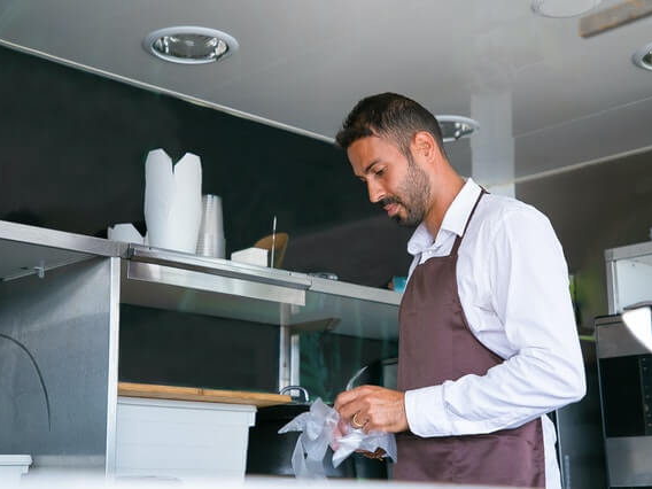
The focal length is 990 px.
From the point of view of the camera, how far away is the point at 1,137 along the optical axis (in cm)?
269

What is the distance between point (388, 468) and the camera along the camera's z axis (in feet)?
10.6

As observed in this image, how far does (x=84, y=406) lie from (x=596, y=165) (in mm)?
2375

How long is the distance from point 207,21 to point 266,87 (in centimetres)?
49

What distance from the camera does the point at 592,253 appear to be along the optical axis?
384 cm

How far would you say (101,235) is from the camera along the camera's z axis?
9.36ft

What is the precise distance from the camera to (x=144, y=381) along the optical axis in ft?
9.33

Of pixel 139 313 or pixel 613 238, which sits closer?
pixel 139 313

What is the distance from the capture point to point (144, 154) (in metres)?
3.01

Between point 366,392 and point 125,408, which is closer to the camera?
point 366,392

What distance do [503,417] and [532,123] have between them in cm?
205

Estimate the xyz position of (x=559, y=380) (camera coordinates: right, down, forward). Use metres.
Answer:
(0.36, 0.21, 1.53)

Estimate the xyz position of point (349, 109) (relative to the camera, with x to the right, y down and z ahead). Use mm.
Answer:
(78, -449, 3305)

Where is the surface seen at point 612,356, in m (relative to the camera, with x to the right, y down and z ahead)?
(0.93, 0.36, 3.22)

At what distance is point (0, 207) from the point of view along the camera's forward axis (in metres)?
2.65

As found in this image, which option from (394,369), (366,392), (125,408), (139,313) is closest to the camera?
(366,392)

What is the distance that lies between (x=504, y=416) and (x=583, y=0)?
4.47 ft

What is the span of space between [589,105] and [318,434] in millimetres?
1886

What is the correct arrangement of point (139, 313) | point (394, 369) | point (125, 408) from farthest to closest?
point (394, 369) → point (139, 313) → point (125, 408)

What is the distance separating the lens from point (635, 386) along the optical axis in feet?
10.2

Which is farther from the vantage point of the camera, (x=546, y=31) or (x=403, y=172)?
(x=546, y=31)

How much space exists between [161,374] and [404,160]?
4.42ft

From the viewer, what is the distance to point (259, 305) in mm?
2896
